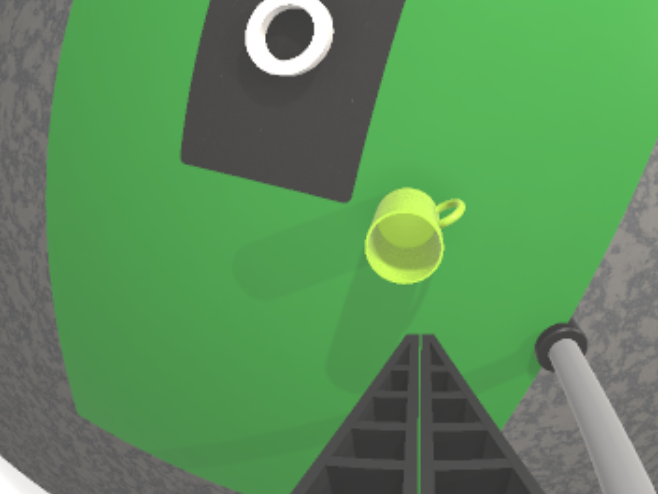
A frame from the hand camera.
[request] How much is the distance from the mug seen at (x=408, y=234) to the spot at (x=625, y=262)? Use a full sentence.
[reply] Taking depth into account, the mug seen at (x=408, y=234) and the spot at (x=625, y=262) are 45.6 inches apart.
[request] How far away from the viewer does the mug seen at (x=408, y=234) sit? Use a full sentence.
[reply] Measured from the camera, the mug seen at (x=408, y=234) is 21.4 inches away.
[request] Which has more distance from the camera: the spot at (x=625, y=262) or the spot at (x=500, y=212)? Use a full sentence.
[reply] Of the spot at (x=500, y=212) and the spot at (x=625, y=262), the one with the larger depth is the spot at (x=625, y=262).
